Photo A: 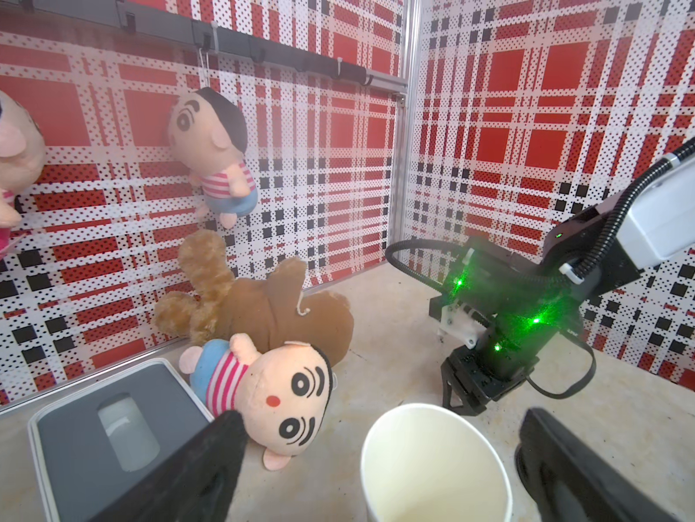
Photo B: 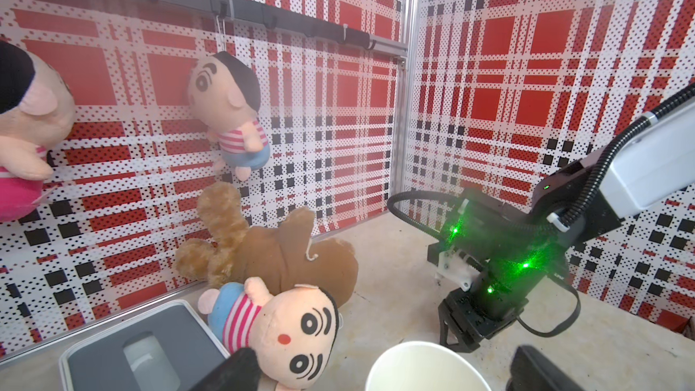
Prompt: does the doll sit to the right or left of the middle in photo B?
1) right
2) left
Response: 2

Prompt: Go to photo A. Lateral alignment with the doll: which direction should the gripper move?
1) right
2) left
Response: 2

